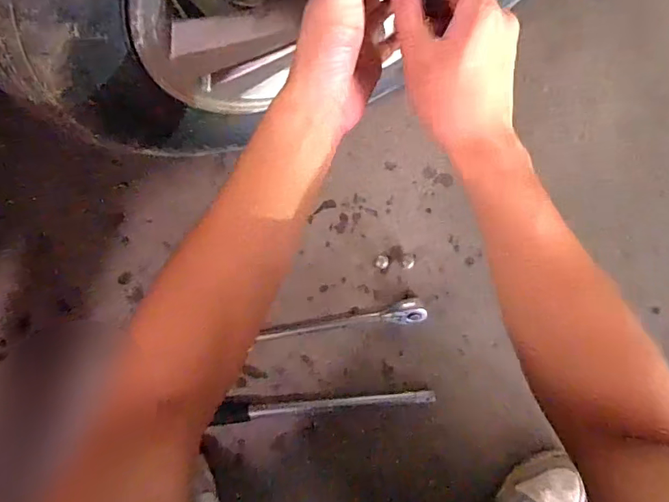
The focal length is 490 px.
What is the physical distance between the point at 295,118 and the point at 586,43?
2.199 feet

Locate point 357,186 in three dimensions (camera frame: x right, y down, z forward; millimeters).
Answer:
(36, -100, 756)

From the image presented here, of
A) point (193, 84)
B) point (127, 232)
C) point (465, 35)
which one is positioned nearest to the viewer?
point (465, 35)

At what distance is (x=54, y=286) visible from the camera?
2.480ft

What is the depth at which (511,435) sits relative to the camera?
0.714m

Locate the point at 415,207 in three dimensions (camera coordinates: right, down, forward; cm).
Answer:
(12.5, -6.8, 75.7)

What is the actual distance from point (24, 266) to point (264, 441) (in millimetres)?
442

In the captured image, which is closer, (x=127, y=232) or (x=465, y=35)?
(x=465, y=35)

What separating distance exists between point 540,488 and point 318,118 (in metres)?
0.613

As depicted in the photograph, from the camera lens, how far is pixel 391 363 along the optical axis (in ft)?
2.446

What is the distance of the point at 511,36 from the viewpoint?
1.143ft

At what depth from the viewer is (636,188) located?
77.7cm

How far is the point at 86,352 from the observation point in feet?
2.678

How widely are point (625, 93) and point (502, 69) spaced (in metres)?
0.571

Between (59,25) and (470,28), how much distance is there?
0.855ft

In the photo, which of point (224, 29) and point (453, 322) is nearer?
point (224, 29)

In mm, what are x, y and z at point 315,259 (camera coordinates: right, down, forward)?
(-30, 13, 759)

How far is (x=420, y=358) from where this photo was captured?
0.748 meters

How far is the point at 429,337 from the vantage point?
748 mm

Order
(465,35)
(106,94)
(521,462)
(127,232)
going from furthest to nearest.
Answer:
(127,232) → (521,462) → (106,94) → (465,35)

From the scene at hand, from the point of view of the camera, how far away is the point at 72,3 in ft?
0.918

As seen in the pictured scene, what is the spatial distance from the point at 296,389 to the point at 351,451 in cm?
12.5

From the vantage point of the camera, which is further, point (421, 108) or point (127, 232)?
point (127, 232)
